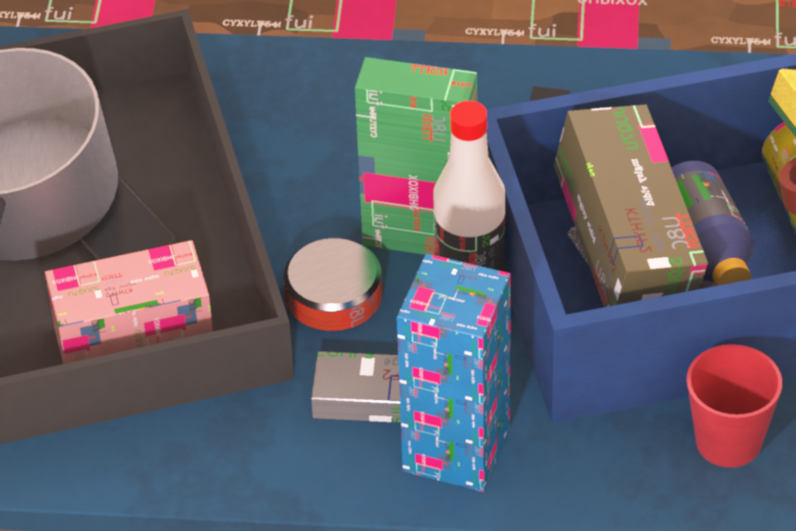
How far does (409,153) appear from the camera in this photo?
2.510 m

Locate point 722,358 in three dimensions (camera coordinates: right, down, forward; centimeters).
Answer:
(26.8, 7.6, 242.4)

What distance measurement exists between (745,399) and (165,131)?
0.616 m

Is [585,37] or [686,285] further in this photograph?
[585,37]

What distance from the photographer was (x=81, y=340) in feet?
8.111

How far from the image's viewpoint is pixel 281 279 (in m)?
2.587

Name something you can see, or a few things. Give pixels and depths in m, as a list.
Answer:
- bottle [715,222]: 2.481 m

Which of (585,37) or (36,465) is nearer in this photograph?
(36,465)

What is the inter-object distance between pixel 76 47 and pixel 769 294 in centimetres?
70.6

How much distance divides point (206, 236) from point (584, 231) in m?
0.349

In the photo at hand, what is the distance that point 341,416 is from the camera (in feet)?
8.121

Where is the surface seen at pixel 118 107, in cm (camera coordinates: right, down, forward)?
(-26.0, -14.7, 273.3)

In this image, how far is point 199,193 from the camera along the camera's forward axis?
265.6 cm

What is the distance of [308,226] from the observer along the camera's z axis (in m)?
2.629

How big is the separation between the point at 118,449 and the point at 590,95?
513 mm

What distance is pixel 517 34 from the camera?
3.997 meters

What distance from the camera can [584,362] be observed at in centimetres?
242.1
